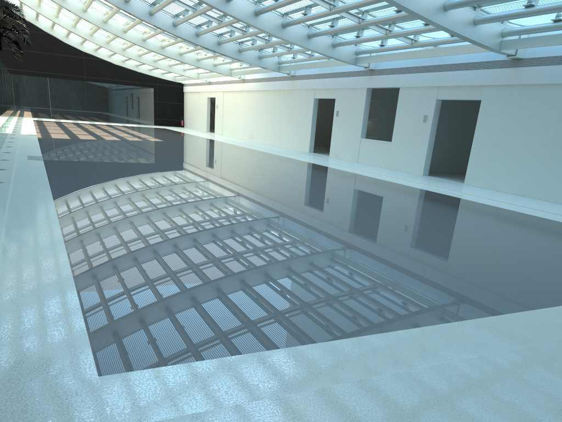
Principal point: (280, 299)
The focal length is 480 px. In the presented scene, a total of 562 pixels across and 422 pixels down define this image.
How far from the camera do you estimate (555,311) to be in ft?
14.1

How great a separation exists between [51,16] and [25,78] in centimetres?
639

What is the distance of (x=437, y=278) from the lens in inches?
197

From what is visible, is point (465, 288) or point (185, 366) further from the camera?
point (465, 288)

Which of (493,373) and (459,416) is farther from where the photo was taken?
(493,373)

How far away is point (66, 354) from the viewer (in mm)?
2906

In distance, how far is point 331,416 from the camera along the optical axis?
245cm

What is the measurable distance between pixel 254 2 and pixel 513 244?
12.1 metres

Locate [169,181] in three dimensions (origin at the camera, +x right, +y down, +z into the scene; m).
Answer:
(-2.37, -2.52, 10.15)

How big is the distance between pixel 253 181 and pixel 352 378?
29.3 feet

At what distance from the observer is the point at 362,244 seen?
6182mm

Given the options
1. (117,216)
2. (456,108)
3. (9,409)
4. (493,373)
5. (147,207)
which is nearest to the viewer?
(9,409)

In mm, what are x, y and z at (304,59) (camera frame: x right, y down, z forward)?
(944, -9722, 19364)

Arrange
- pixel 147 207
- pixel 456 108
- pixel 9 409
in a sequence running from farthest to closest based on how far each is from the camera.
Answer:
pixel 456 108 > pixel 147 207 > pixel 9 409

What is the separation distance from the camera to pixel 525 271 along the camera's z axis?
5.56m

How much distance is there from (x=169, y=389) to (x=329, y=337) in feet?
4.22

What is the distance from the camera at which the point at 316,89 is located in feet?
67.0

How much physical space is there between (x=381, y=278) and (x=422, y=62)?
41.6ft

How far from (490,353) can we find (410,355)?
60cm

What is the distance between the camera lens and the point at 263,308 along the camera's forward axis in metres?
3.86

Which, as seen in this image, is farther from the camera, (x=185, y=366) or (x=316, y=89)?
(x=316, y=89)

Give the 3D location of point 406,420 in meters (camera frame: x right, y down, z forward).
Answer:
(0.65, 0.62, 2.46)

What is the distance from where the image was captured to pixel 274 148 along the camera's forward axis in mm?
22709
